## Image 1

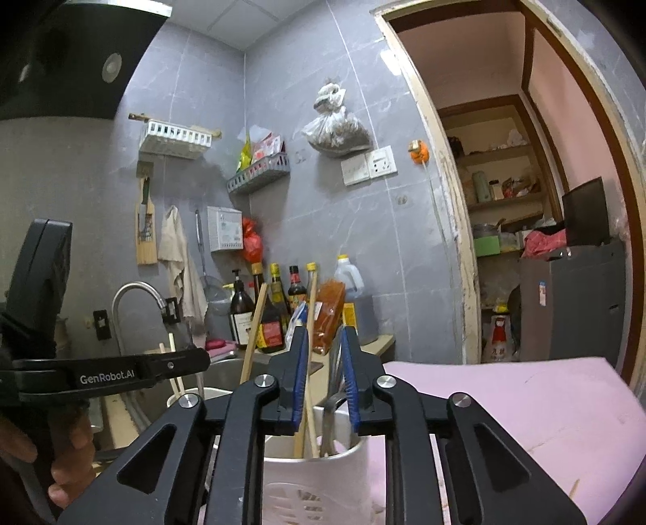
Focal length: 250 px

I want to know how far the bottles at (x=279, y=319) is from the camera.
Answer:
716 mm
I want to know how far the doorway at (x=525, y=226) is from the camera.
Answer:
1317 mm
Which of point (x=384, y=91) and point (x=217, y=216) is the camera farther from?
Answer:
point (x=217, y=216)
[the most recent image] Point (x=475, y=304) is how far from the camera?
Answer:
570 mm
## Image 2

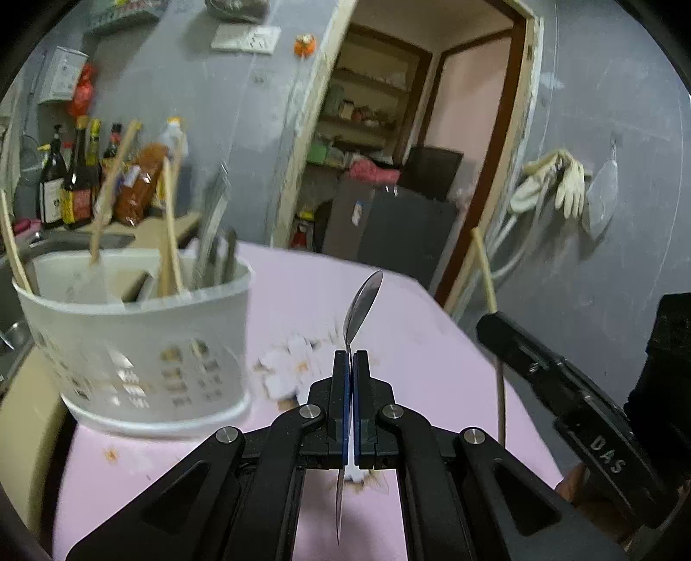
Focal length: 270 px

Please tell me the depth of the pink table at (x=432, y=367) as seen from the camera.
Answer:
318 mm
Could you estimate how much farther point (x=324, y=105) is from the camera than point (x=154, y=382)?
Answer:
1437 mm
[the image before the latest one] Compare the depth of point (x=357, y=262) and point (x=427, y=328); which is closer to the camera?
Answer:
point (x=427, y=328)
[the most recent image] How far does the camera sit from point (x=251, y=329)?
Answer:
294 mm
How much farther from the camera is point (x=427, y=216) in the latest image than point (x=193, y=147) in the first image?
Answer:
518 mm
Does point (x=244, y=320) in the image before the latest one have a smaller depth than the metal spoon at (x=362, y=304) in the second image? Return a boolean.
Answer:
false
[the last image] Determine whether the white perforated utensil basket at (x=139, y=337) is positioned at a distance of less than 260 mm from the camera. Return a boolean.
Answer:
true
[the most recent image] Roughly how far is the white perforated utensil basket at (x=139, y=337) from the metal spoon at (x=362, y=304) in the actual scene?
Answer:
119 mm
